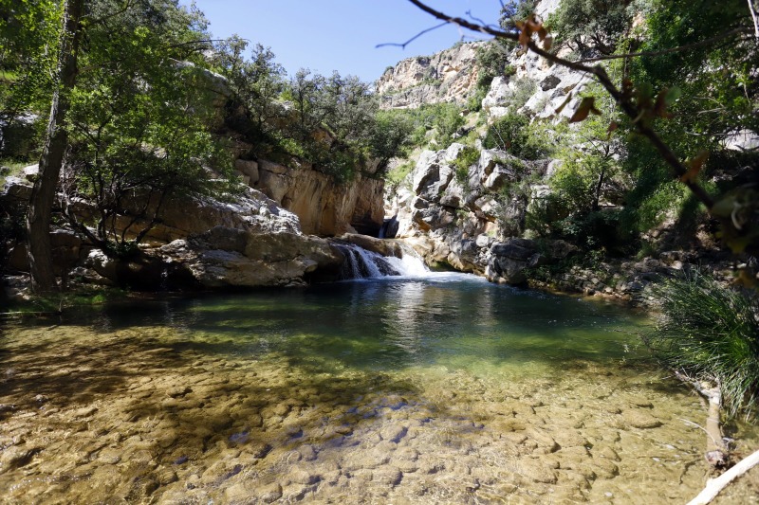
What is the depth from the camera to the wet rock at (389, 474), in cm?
351.0
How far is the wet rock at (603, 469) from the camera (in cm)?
366.6
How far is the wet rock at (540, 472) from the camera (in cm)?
360.9
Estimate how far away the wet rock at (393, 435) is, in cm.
422.5
